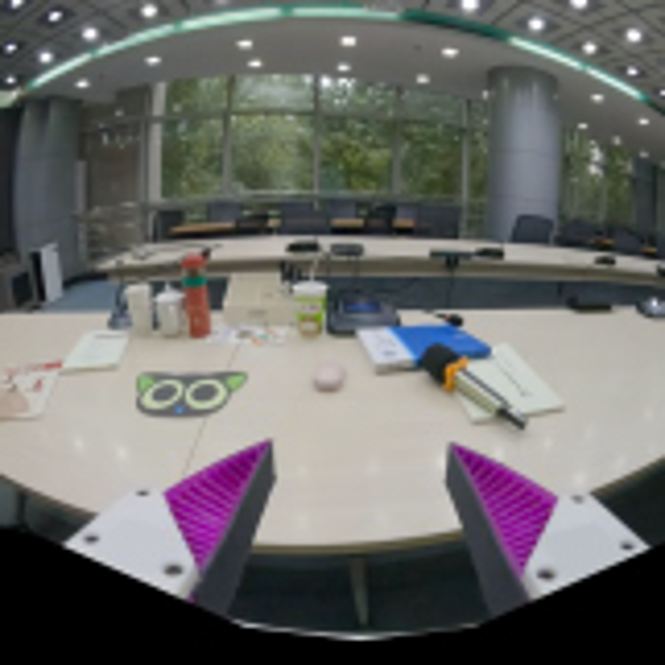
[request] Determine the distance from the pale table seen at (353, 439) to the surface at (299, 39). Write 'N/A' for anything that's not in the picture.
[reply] ~4.38 m
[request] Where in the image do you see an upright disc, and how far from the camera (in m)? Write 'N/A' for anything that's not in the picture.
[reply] N/A
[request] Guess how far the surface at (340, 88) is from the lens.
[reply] ~4.64 m
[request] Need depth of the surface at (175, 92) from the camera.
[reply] ~4.34 m
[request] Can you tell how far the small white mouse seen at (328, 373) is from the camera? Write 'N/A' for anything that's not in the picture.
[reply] ~0.72 m
